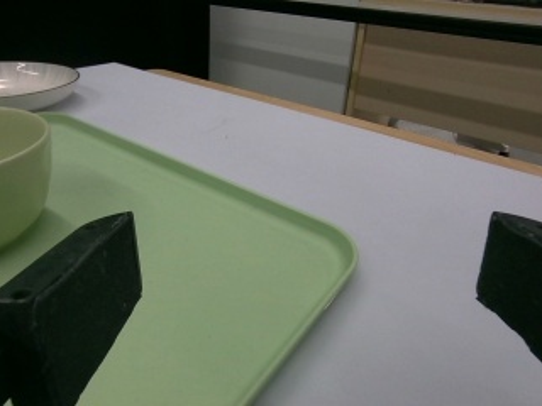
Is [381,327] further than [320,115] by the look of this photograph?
No

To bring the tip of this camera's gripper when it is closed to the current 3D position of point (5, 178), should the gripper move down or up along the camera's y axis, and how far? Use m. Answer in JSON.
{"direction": "up", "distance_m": 0.019}

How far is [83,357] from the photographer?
7.0 cm

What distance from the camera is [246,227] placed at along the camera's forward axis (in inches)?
9.96

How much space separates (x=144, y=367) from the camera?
0.525 ft

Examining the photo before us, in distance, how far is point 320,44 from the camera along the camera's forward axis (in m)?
1.466

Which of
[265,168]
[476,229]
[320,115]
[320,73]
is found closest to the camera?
[476,229]

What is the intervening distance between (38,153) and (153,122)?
0.229 meters

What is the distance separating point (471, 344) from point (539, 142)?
128.2 cm

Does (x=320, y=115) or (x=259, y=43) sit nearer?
(x=320, y=115)

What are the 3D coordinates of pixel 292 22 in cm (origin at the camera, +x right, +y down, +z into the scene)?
(8.7, -73.6, 149.5)

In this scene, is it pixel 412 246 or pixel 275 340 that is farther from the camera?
pixel 412 246

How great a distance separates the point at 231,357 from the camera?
0.547 feet

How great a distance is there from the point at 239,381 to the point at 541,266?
0.419ft

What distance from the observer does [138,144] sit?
338 millimetres

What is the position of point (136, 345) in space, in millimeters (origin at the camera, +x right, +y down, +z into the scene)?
(-62, 66, 170)

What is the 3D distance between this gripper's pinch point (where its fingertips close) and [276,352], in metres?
0.086

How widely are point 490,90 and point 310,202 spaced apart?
1196 mm

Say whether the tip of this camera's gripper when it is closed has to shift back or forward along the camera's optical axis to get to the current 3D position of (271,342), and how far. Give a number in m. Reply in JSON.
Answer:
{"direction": "forward", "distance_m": 0.063}

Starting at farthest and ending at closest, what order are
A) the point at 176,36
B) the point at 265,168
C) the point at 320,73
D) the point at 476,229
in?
the point at 320,73
the point at 176,36
the point at 265,168
the point at 476,229

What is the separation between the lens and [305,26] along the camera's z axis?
4.828ft

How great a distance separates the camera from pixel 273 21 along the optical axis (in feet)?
5.050

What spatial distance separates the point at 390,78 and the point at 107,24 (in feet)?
3.176

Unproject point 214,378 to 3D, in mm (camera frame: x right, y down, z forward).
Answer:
(-24, 75, 158)

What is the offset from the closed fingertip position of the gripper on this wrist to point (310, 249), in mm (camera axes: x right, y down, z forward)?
(15, 23, 124)

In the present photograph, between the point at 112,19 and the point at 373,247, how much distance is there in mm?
1118

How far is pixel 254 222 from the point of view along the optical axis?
0.259 m
